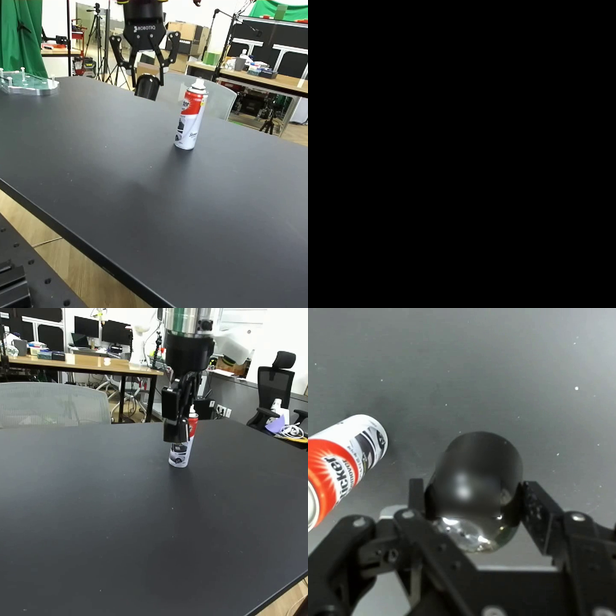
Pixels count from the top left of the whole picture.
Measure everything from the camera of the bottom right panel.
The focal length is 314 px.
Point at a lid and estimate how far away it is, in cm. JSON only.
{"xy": [478, 479], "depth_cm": 15.1}
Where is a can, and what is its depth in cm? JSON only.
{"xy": [325, 470], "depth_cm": 20.3}
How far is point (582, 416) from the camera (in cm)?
27.8
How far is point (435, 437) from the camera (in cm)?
31.1
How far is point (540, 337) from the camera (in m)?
0.263
